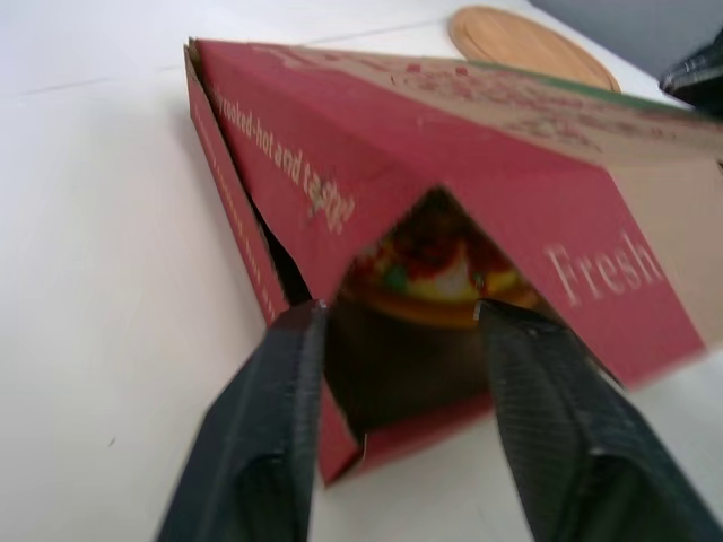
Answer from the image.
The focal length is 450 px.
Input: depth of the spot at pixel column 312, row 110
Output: 11.9 centimetres
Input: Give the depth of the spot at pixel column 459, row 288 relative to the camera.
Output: 18.1 centimetres
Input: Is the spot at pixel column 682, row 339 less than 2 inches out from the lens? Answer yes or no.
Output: no
